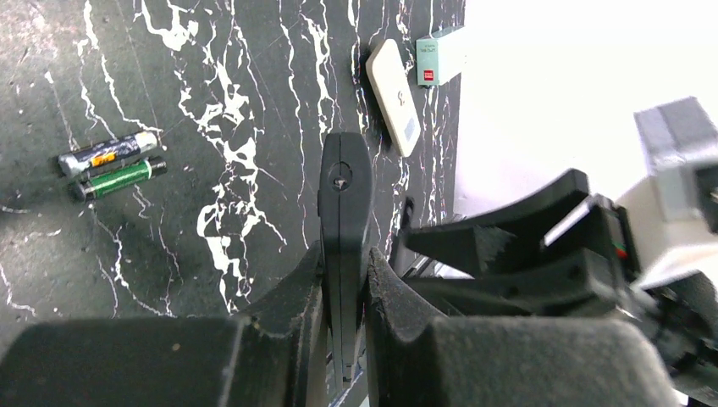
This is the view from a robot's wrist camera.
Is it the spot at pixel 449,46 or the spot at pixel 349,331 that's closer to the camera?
The spot at pixel 349,331.

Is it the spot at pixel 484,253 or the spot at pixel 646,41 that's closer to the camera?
The spot at pixel 484,253.

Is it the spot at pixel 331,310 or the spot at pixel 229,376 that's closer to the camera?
The spot at pixel 229,376.

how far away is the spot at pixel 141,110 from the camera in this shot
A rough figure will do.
Roughly 189 mm.

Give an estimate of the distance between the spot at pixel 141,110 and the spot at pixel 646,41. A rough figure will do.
Roughly 672 mm.

